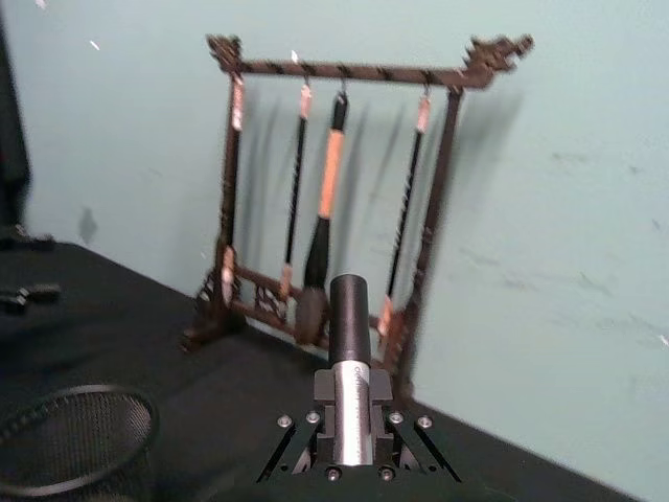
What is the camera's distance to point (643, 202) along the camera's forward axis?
32.2 cm

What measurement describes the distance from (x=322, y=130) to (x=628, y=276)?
1.093ft

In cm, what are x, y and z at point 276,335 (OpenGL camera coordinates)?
(-7.6, -11.5, -56.7)

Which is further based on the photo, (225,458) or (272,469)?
(225,458)

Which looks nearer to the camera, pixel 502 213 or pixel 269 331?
pixel 502 213

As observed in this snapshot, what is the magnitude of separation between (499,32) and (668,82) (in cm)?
13.5

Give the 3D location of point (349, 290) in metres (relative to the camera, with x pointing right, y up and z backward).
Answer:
(0.008, -0.017, -0.177)

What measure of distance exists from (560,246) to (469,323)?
114mm

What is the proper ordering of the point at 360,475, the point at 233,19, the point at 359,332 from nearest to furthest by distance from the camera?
1. the point at 360,475
2. the point at 359,332
3. the point at 233,19

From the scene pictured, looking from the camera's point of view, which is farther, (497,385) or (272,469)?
(497,385)

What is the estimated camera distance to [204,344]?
52.3 centimetres

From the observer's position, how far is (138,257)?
2.396 feet

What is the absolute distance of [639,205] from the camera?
0.32 m

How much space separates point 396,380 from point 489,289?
12.7 cm

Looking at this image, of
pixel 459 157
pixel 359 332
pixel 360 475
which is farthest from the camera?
pixel 459 157

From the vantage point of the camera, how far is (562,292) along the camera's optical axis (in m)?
0.36

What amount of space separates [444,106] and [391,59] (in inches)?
3.02

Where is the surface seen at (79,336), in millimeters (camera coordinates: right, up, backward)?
(-313, -105, -507)

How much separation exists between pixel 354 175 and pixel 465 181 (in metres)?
0.12

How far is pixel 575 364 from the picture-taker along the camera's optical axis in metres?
0.37

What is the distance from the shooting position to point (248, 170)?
0.55 metres

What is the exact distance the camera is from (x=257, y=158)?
0.54 m

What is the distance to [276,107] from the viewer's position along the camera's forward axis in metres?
0.51
